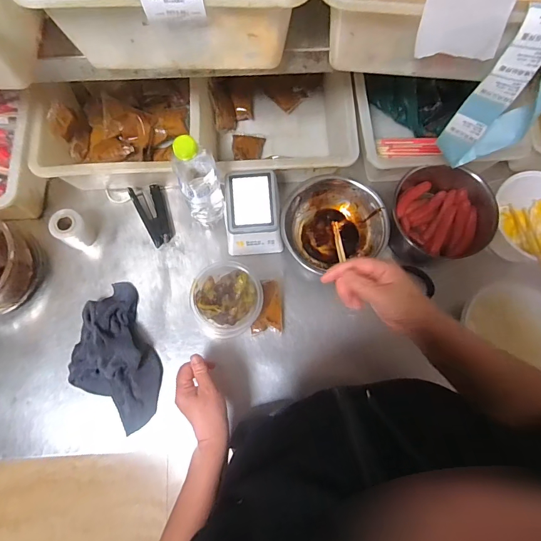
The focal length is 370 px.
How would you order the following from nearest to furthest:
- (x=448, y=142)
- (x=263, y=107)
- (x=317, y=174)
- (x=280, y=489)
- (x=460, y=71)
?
(x=280, y=489), (x=460, y=71), (x=448, y=142), (x=317, y=174), (x=263, y=107)

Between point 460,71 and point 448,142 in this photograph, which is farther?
point 448,142

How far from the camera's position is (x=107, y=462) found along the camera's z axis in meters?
1.34

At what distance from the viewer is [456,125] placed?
18.03 inches

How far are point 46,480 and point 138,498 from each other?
32.1 cm

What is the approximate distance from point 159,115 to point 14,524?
1371 millimetres

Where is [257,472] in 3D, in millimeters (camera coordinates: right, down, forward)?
(-12, 183, 338)

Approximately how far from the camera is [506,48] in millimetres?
355

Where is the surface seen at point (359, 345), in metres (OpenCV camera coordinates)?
(0.156, 0.132, 0.657)

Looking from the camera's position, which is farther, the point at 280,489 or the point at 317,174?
the point at 317,174

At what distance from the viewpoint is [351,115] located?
651 millimetres

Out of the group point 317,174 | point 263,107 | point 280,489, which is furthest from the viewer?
point 263,107

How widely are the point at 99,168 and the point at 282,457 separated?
52.8cm

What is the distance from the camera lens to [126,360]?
1.923 feet

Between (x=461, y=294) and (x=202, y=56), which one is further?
(x=461, y=294)

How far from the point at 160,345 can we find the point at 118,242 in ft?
0.68

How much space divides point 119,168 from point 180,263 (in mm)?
192

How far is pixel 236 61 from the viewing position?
42.9 centimetres

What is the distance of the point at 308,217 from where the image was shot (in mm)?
705

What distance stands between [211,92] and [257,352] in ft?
1.62

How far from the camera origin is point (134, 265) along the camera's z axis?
68.2 cm

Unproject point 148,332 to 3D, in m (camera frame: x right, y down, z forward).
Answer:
(-0.213, 0.108, 0.654)

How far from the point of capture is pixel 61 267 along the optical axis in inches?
27.51
